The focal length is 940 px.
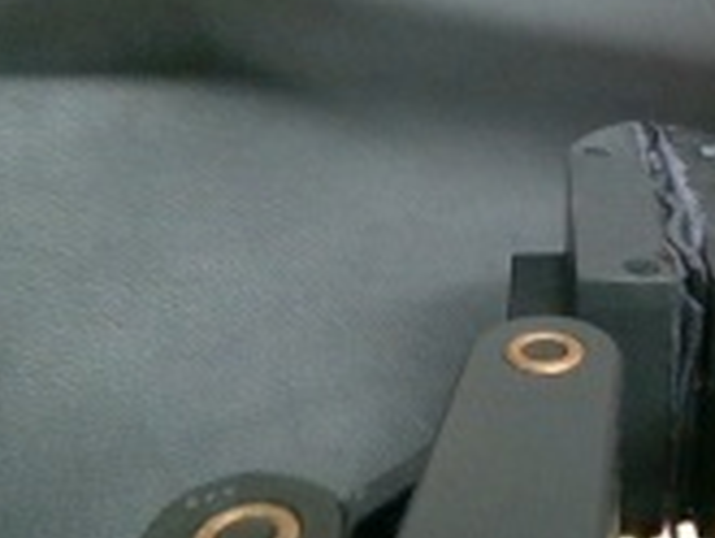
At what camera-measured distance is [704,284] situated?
8.0cm

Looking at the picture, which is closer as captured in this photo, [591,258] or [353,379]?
[591,258]

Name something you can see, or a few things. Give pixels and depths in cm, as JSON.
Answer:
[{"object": "insole", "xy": [175, 210], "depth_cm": 16.1}]

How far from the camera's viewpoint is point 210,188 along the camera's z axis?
162 millimetres

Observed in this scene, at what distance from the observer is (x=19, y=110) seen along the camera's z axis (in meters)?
0.161

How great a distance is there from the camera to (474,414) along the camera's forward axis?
6.9 cm

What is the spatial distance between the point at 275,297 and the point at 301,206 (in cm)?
1.6

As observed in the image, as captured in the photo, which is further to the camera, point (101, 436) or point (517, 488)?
point (101, 436)

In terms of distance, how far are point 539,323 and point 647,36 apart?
10.2cm

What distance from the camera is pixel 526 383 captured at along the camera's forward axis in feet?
0.234

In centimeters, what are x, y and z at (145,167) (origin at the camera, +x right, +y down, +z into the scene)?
(-3.3, -1.7, 16.2)

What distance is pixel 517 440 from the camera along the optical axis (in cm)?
6.6

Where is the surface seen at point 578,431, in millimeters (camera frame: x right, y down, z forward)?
(16, 12, 66)

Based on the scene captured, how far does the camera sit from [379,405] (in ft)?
0.499

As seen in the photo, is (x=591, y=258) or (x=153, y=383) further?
(x=153, y=383)

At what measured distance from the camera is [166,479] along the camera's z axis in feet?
0.486

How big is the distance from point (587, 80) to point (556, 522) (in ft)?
0.387

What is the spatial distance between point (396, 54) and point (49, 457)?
0.270 feet
